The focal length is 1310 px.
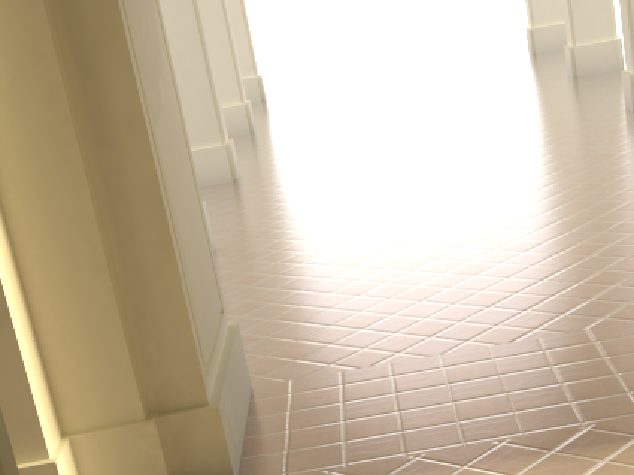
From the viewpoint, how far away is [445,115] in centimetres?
1738

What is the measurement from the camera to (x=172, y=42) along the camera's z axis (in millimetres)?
14955

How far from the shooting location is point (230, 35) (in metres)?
18.8

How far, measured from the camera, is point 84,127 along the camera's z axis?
6.06 metres

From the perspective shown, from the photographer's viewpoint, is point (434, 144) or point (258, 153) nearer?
point (434, 144)

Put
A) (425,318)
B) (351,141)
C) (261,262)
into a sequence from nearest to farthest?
(425,318)
(261,262)
(351,141)

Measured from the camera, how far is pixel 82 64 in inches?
236

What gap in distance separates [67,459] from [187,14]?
940 centimetres

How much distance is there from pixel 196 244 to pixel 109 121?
1102mm

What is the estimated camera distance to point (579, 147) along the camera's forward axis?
13.5 metres

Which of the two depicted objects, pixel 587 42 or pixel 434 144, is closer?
pixel 434 144

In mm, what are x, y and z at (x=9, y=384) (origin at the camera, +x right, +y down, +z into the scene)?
(-1373, 662, 5904)

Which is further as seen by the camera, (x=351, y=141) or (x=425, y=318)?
(x=351, y=141)

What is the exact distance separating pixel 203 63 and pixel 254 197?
6.25 ft

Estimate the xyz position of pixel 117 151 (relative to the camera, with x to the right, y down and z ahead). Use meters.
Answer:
(-0.90, -0.38, 6.08)

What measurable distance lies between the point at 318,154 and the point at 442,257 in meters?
6.18

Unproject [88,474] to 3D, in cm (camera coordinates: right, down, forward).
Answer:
(-110, 114, 628)

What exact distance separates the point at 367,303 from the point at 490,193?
129 inches

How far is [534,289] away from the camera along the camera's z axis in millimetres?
8793

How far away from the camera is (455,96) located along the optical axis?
1907 centimetres

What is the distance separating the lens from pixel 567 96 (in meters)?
17.2

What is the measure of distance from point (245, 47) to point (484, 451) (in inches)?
669

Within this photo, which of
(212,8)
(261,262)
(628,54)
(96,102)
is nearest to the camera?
(96,102)
